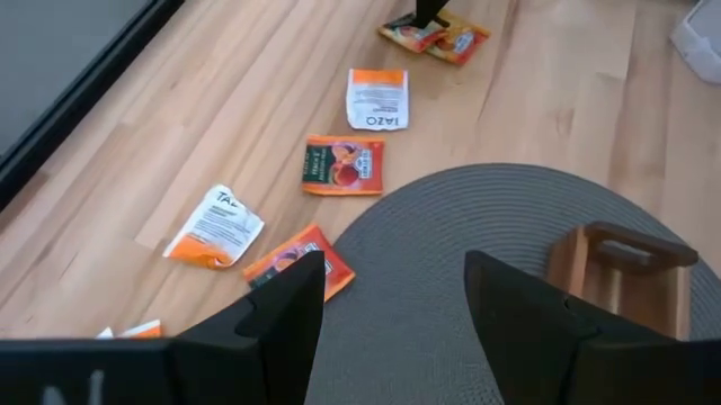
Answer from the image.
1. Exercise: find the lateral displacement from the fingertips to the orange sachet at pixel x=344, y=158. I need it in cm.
Best guess: 3 centimeters left.
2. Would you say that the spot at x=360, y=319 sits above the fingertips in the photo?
No.
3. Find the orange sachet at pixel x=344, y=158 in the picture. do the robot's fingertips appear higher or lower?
The robot's fingertips are lower in the picture.
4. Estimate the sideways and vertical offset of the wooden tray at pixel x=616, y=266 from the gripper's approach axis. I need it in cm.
Go 19 centimeters right and 9 centimeters down.
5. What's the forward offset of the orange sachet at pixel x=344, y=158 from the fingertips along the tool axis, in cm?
Around 25 centimeters forward.
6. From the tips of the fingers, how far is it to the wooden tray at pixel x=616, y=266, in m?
About 0.27 meters.
